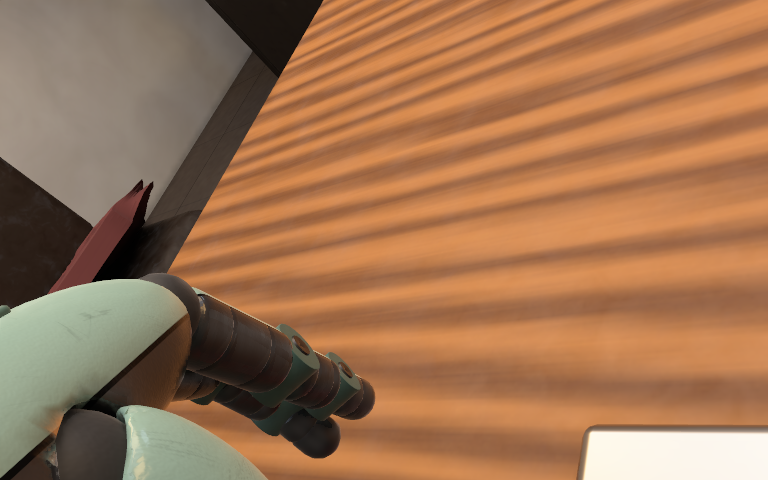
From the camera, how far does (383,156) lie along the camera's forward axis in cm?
75.6

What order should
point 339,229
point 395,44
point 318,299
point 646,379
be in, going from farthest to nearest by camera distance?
point 395,44, point 339,229, point 318,299, point 646,379

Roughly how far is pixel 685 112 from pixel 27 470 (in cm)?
52.7

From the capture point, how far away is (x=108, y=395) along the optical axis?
3.19 inches

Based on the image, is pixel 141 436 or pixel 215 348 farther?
pixel 215 348

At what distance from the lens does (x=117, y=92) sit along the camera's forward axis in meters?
3.52

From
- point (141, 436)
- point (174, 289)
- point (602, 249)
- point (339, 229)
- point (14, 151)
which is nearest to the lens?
point (141, 436)

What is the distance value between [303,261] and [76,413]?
648mm

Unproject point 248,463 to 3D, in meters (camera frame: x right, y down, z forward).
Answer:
(-0.016, 0.027, 0.082)

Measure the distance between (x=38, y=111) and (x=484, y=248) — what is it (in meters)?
3.20

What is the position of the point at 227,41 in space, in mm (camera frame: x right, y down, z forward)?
(-941, -1194, 4132)

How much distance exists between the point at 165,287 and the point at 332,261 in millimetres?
569

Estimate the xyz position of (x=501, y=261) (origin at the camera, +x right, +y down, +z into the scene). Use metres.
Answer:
(0.091, 0.017, 0.533)

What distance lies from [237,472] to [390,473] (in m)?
0.41

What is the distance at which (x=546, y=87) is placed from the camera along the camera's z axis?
64.2 centimetres

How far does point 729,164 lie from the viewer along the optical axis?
0.45 meters

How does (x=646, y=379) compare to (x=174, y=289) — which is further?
(x=646, y=379)

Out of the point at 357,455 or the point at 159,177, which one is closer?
the point at 357,455

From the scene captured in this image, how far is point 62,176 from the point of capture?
3232mm

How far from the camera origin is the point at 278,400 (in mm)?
150

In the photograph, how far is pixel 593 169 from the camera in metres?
0.53

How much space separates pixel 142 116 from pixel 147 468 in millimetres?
3809

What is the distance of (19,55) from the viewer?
3.18 metres
